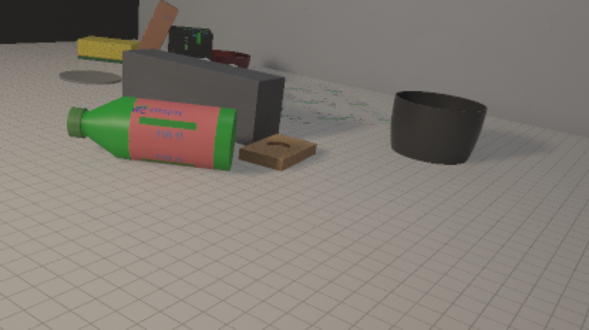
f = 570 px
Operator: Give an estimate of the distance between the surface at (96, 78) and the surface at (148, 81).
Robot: 0.224 metres
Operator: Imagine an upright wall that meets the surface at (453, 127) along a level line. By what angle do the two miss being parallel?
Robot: 2 deg
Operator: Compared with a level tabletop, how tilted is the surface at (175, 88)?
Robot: 90 deg
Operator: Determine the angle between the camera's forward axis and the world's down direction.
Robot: 72 deg
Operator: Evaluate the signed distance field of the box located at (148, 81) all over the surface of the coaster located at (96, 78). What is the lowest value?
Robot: 0.131 metres
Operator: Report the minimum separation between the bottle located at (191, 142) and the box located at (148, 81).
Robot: 0.057 metres
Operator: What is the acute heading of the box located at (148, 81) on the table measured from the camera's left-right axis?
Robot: 31 deg
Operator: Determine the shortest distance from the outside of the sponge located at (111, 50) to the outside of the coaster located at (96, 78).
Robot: 0.118 metres
